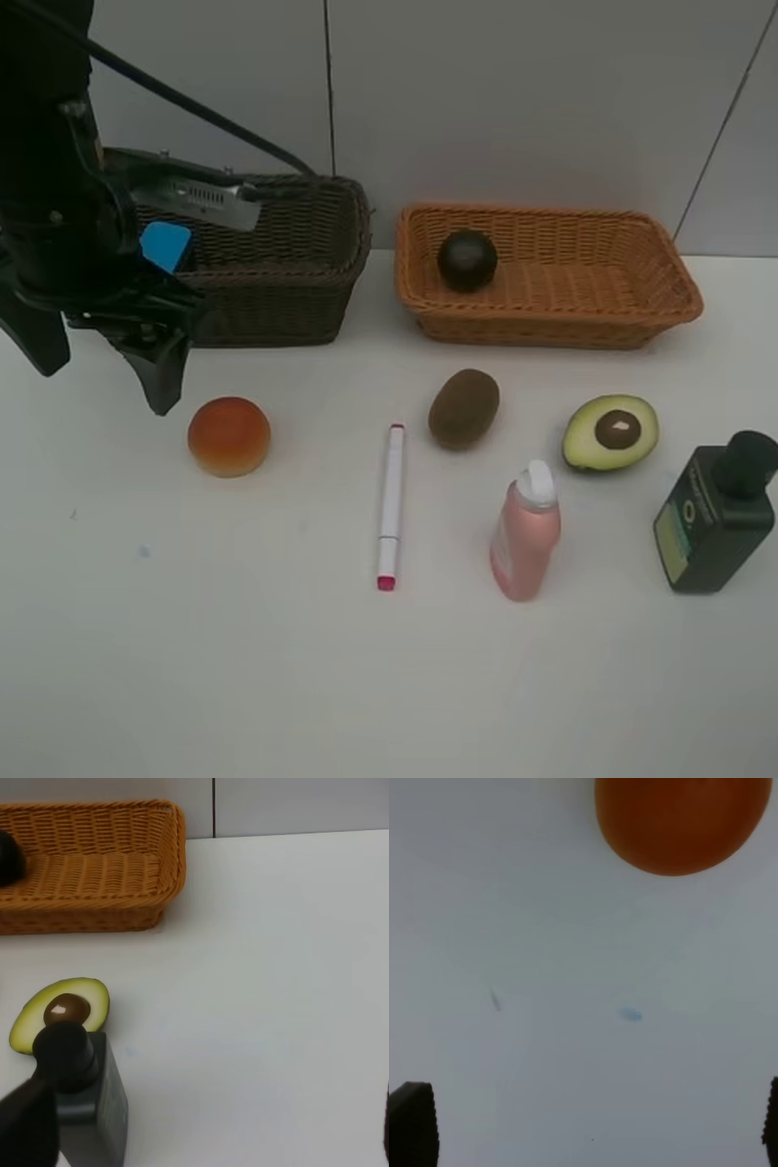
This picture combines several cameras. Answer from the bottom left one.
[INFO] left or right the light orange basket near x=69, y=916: left
